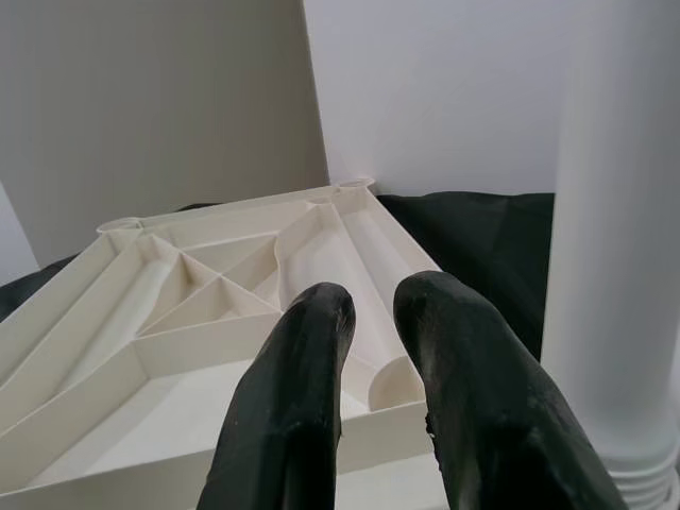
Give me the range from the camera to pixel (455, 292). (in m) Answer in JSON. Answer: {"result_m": 0.083}
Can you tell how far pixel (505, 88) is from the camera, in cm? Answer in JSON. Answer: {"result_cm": 48.0}
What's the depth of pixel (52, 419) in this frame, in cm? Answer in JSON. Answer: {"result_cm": 26.0}
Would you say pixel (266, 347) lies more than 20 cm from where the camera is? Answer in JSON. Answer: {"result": false}
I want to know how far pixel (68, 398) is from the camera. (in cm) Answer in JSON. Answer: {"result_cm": 27.4}
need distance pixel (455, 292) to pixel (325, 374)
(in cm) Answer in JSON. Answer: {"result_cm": 3.1}
